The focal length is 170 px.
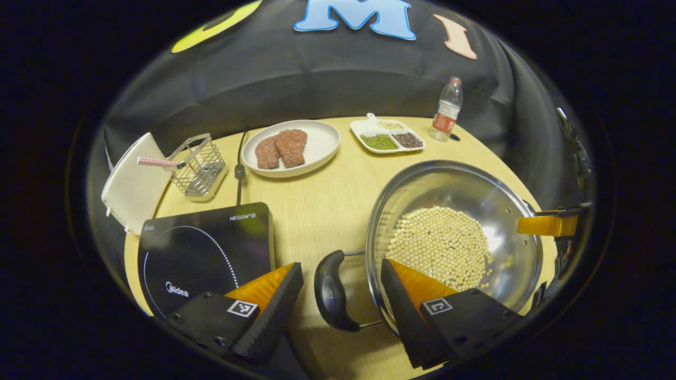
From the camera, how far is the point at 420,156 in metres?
0.36

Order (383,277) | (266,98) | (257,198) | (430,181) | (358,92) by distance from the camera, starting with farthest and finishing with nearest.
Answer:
(358,92) > (266,98) > (257,198) > (430,181) > (383,277)

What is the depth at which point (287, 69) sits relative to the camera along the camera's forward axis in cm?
32.3

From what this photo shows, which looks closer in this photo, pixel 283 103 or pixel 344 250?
pixel 344 250

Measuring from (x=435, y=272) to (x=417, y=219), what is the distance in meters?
0.09

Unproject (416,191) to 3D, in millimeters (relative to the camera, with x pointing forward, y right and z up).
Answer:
(216, 109, 2)

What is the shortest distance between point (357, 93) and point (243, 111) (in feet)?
1.14

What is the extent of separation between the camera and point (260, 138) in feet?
1.24

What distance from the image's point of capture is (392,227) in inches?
8.11

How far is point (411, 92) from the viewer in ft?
1.45

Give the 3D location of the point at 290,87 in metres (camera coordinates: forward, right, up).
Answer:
(0.374, -0.130, 0.335)

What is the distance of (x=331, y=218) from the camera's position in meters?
0.25

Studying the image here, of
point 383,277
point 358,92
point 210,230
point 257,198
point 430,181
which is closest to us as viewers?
point 383,277

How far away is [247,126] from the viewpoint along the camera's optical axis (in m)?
0.43

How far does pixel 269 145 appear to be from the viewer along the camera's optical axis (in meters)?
0.36

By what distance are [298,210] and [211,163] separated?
21.2cm

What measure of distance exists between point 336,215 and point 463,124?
2.503ft

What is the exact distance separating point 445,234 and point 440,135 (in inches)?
14.09

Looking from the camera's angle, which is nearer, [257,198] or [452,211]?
[452,211]

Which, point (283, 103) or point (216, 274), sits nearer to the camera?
point (216, 274)

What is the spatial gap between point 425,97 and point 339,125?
0.36 metres

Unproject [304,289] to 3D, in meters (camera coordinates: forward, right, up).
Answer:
(0.176, -0.040, -0.137)

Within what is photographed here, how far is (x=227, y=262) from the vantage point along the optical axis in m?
0.14
